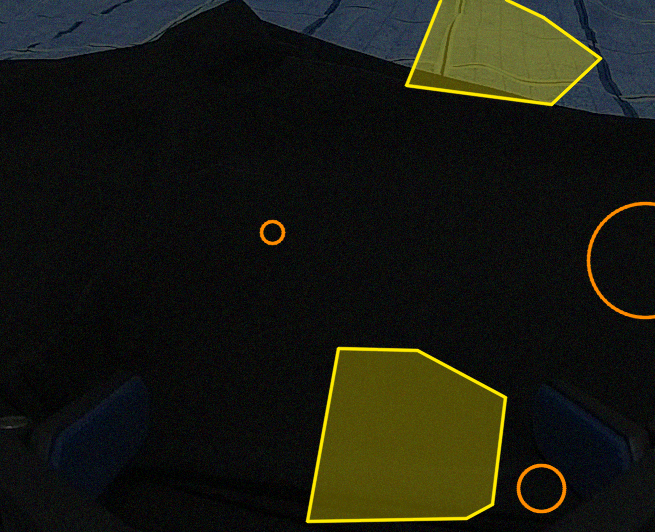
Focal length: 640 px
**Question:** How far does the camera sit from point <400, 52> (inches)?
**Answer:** 15.4 inches

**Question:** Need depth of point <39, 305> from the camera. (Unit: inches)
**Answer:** 6.8 inches

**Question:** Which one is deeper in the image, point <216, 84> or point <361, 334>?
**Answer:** Point <216, 84>

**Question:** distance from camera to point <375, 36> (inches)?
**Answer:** 16.5 inches

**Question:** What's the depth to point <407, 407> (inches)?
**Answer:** 5.8 inches

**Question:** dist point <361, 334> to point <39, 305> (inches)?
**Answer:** 3.6 inches

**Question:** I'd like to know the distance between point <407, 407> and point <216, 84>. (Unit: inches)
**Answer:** 8.0 inches

